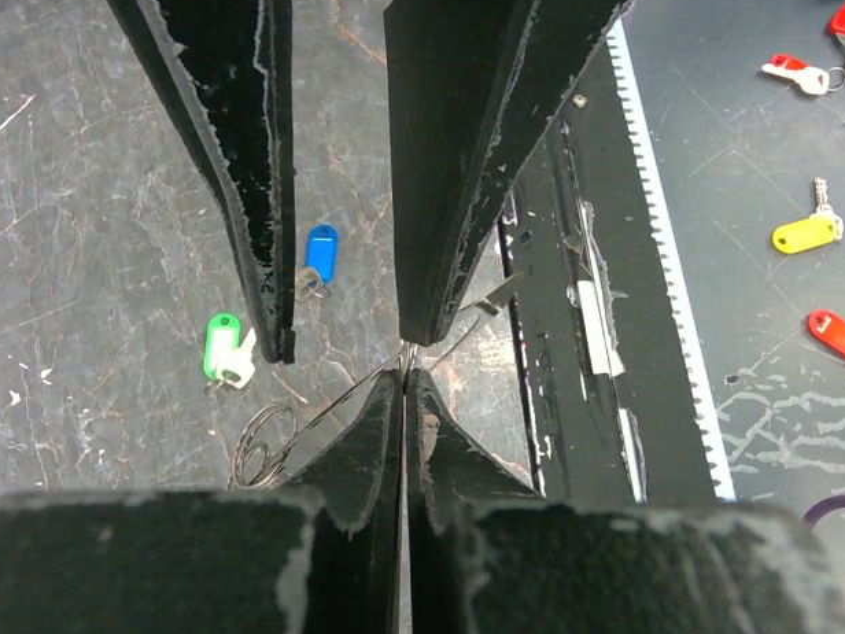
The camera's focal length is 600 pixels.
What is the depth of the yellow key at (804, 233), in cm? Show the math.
Actual size ≈ 4.8 cm
Opposite edges: (774, 243), (836, 224)
Size in pixels = √((836 − 774)² + (243 − 224)²) = 65 px
Distance from the camera = focal length × actual size / size in pixels = 600 × 4.8 / 65 = 44.3 cm
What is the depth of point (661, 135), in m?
0.476
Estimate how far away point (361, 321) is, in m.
0.426
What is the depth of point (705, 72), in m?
0.496
